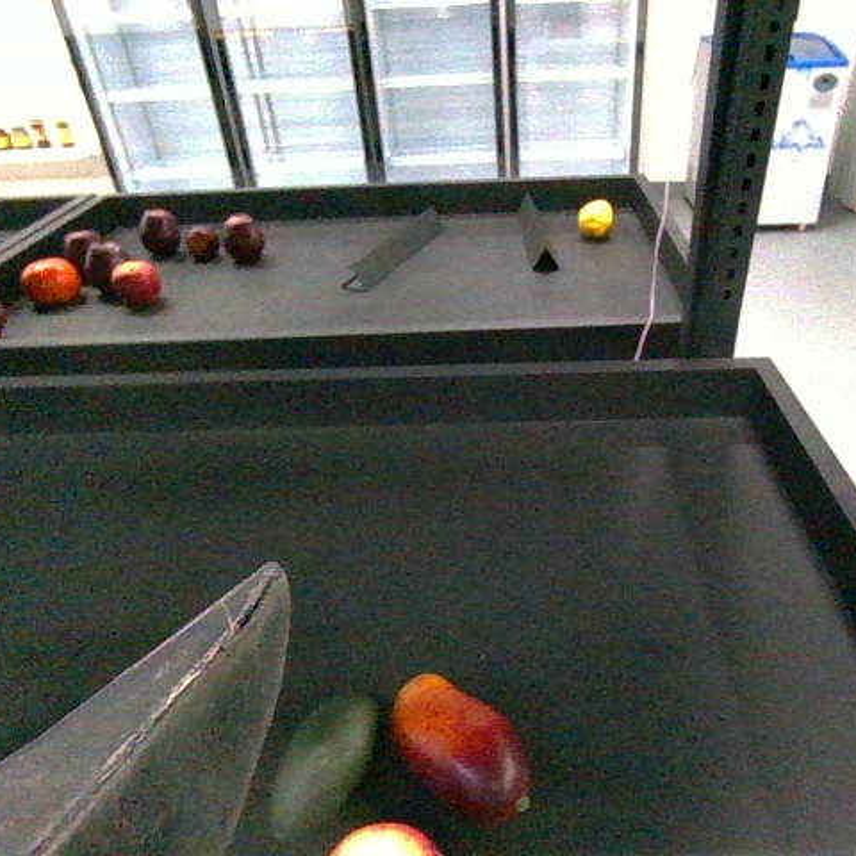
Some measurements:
How far in front of the end effector tip, along its axis, is the green fruit?
It's 21.8 centimeters.

Measure how far the green fruit sits above or below the gripper's centerline in the wrist view.
You need 34.3 centimeters down.

Could you tell me how far to the left or right the green fruit is from the fingers?
It comes to 13.4 centimeters to the left.

